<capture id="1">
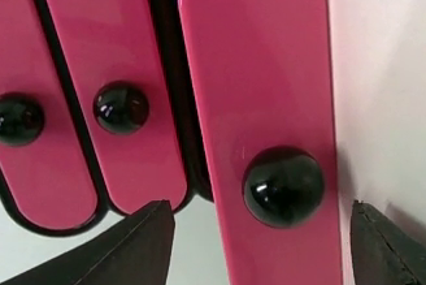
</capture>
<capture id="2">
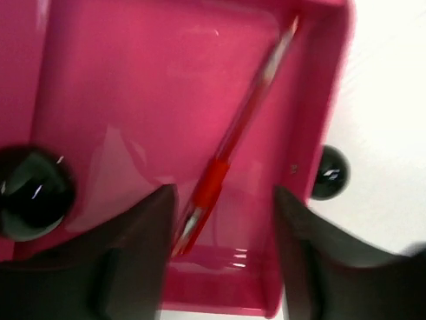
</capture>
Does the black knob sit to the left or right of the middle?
Left
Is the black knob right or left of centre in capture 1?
Right
